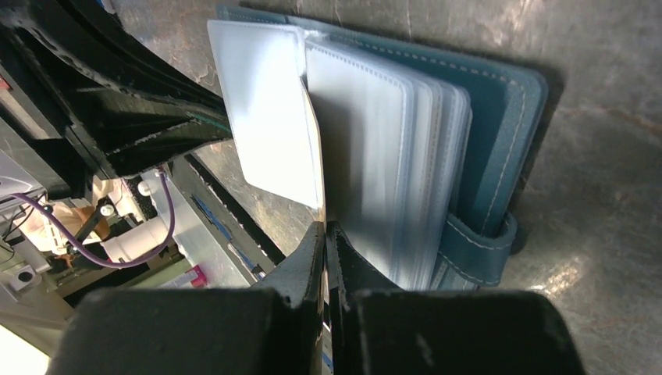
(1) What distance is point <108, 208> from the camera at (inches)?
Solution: about 54.0 in
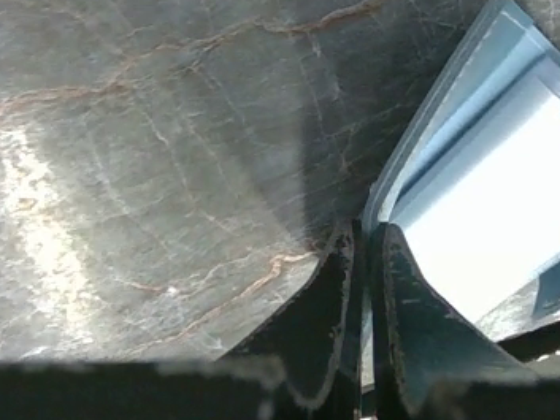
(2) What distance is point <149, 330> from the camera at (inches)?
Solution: about 9.2 in
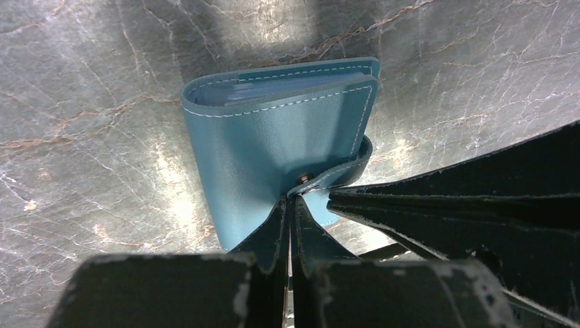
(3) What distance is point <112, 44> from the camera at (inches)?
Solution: about 3.5 in
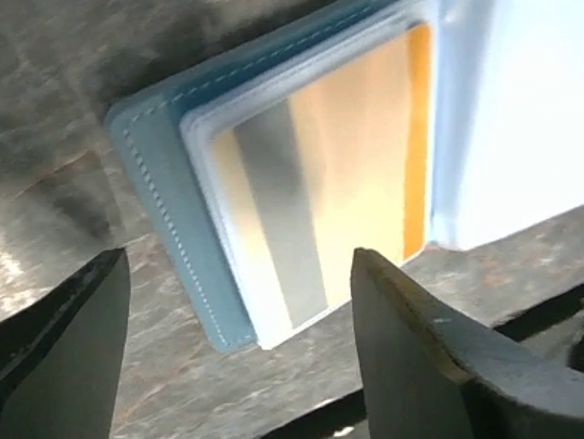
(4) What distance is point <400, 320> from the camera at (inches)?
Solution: about 4.2 in
